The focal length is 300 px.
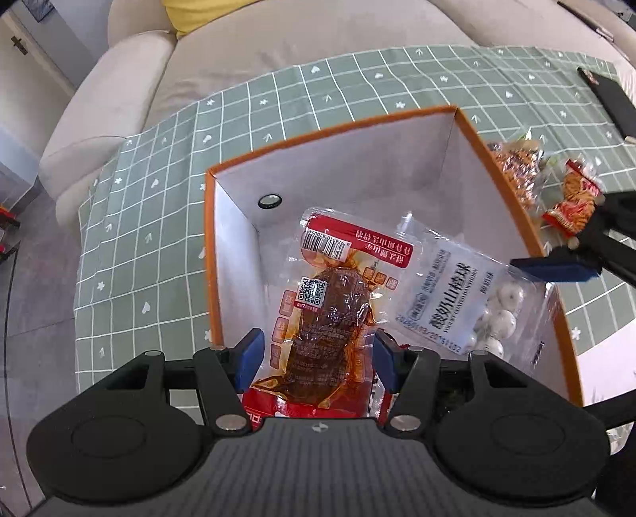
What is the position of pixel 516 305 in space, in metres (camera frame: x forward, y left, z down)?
(0.135, -0.107, 0.021)

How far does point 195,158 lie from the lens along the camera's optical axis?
384 mm

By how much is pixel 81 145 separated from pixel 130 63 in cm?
30.2

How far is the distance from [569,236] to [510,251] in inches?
5.49

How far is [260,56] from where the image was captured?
44.7cm

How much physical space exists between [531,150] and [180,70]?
676 mm

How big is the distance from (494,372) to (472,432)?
1.37 inches

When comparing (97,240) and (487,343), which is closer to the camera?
(487,343)

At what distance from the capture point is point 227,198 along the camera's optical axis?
0.244 meters

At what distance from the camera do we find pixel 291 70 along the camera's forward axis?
419 millimetres

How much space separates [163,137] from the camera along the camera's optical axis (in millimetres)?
428

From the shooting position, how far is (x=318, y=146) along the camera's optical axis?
21.8 centimetres

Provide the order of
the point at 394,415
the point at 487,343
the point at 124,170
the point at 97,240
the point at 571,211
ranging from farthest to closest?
the point at 124,170
the point at 97,240
the point at 571,211
the point at 487,343
the point at 394,415

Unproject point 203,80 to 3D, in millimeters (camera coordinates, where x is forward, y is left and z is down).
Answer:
(455, 220, -352)

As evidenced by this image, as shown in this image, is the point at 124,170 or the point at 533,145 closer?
the point at 533,145

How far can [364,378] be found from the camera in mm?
134

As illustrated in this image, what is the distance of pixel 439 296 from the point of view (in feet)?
0.478

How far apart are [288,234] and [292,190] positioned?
5.4cm

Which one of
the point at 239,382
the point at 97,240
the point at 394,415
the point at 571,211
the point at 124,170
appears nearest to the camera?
the point at 394,415

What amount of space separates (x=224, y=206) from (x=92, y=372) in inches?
12.21

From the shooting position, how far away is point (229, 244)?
0.226 meters

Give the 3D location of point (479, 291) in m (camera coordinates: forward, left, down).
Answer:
(0.142, -0.086, 0.014)

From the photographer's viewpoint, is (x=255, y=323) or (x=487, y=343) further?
(x=255, y=323)
